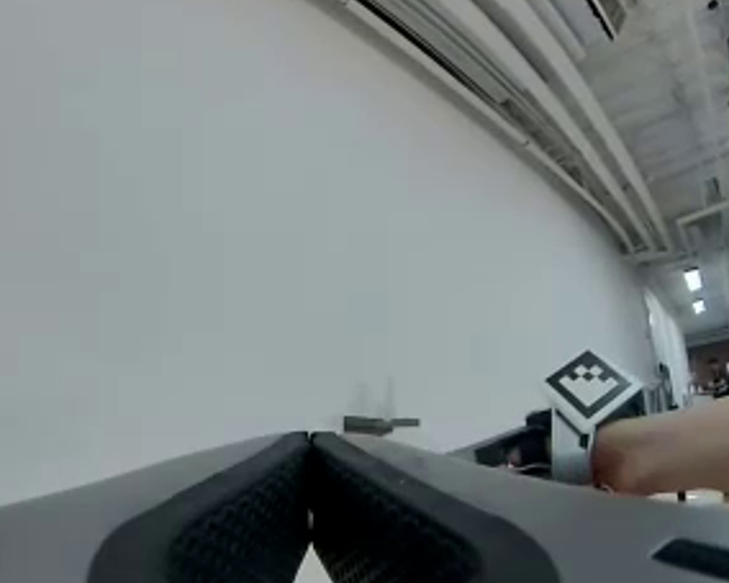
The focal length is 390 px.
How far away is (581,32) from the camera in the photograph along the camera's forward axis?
1650 millimetres

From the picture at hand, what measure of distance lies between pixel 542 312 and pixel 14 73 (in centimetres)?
241.0

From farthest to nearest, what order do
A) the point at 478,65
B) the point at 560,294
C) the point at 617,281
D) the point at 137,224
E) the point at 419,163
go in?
1. the point at 617,281
2. the point at 560,294
3. the point at 478,65
4. the point at 419,163
5. the point at 137,224

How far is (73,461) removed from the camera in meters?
0.54

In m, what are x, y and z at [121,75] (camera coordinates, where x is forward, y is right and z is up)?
(0.714, -0.570, 0.512)

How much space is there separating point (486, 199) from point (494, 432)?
3.625ft

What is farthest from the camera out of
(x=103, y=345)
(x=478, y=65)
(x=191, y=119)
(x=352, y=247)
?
(x=478, y=65)

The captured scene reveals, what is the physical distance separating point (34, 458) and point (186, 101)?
863 mm

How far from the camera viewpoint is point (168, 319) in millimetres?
716

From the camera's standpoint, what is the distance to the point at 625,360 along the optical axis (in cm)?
345.5

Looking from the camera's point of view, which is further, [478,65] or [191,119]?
[478,65]

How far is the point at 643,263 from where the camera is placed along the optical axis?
514.7cm

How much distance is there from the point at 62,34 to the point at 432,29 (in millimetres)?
1584

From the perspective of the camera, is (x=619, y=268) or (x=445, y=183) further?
(x=619, y=268)

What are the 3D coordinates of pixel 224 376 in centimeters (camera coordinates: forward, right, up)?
(78.1, -29.3, -18.6)

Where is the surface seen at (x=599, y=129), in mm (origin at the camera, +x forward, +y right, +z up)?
(2190, 1530, 980)

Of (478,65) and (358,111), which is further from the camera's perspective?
(478,65)

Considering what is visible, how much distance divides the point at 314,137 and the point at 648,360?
531.1cm

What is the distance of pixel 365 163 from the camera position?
128.3 centimetres

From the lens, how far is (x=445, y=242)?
4.999 feet

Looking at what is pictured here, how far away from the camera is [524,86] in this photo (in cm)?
184.3

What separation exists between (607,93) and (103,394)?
335.6 centimetres

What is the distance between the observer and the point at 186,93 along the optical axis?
2.745 ft
